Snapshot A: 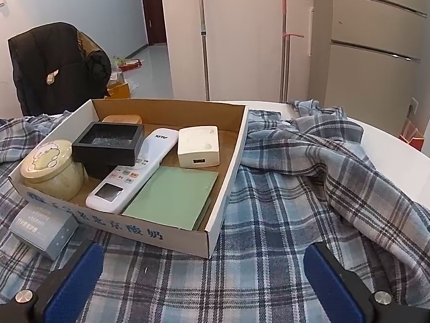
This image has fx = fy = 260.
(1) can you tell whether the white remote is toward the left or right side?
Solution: Left.
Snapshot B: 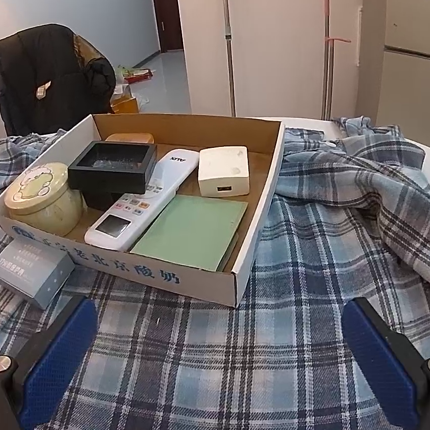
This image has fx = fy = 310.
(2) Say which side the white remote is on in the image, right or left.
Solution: Left.
